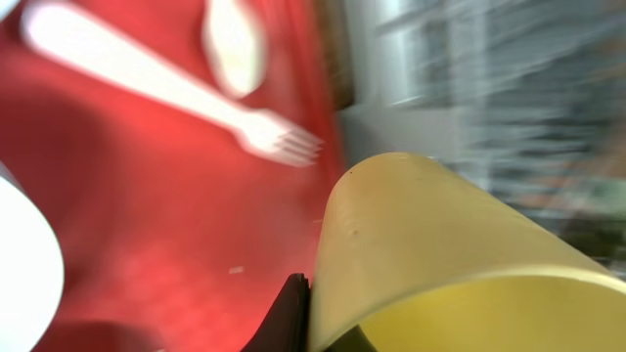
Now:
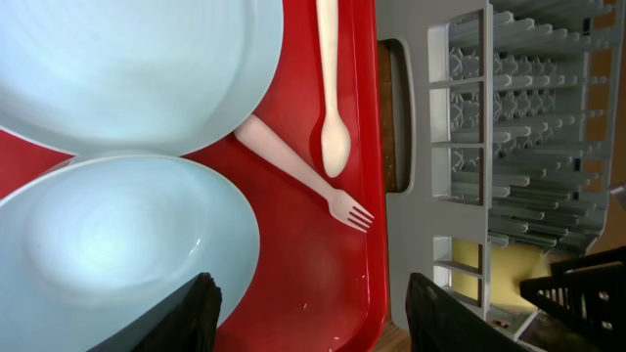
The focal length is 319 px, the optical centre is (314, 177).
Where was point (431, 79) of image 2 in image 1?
out of view
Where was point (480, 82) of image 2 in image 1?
out of view
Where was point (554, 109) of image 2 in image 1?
out of view
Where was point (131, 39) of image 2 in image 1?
out of view
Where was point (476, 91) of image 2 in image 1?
out of view
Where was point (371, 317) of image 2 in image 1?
hidden
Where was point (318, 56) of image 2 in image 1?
out of view
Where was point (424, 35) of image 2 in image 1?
out of view
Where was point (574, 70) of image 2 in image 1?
out of view
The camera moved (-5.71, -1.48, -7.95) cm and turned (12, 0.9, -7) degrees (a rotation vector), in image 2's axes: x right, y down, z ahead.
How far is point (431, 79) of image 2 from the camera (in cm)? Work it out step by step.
In image 1: out of view, so can't triangulate
Depth by eye ≈ 27.5 cm
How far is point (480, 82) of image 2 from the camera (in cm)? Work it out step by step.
In image 1: out of view, so can't triangulate
Depth by eye ≈ 24.7 cm
